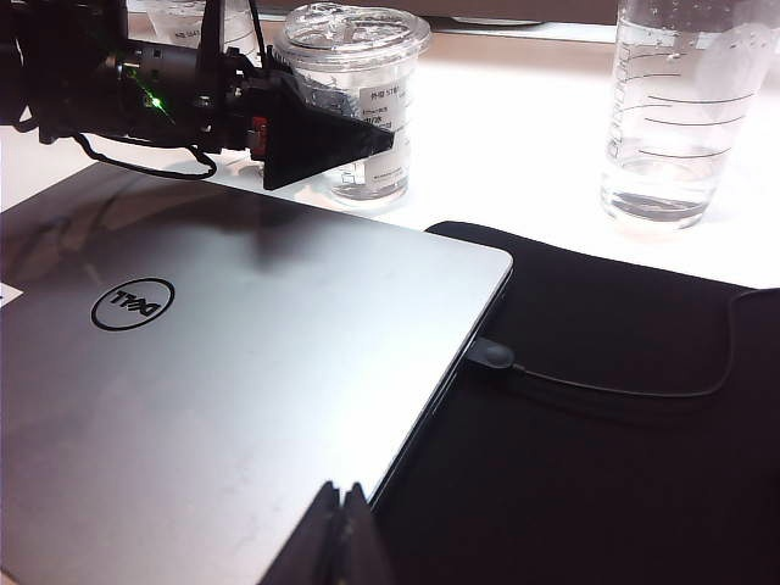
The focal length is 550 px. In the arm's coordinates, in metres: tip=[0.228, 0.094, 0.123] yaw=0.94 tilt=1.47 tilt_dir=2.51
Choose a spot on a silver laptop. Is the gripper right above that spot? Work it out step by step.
Silver laptop: pixel (221, 350)
Going straight down, the gripper lands: below the picture
Gap right in the picture ≈ -0.074 m
Gap up in the picture ≈ 0.125 m
Picture right, in the arm's axes = (cos(yaw), sin(yaw)) = (cos(0.94), sin(0.94)) = (0.590, 0.808)
Picture up, in the arm's axes = (-sin(yaw), cos(yaw)) = (-0.808, 0.590)
Move = gap right · picture right + gap up · picture up = -0.074 · (0.590, 0.808) + 0.125 · (-0.808, 0.590) = (-0.145, 0.014) m
New position = tip + move = (0.228, 0.094) + (-0.145, 0.014) = (0.083, 0.108) m
Length of the move = √((-0.145)² + 0.014²) = 0.146 m
Lined up (within 0.02 m)? 0.146 ≥ 0.02, so no
